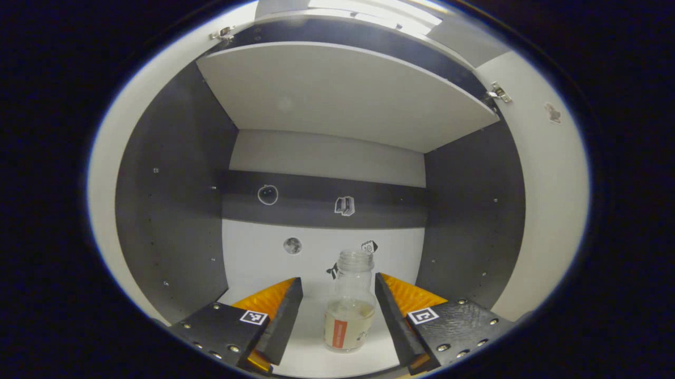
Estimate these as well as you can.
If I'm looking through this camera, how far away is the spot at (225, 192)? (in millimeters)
307 millimeters
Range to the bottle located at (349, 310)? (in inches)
5.4 inches
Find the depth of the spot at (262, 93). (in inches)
8.1 inches
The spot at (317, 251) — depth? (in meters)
0.342 meters
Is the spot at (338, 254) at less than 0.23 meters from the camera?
no
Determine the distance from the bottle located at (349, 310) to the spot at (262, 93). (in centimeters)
35.4 centimeters
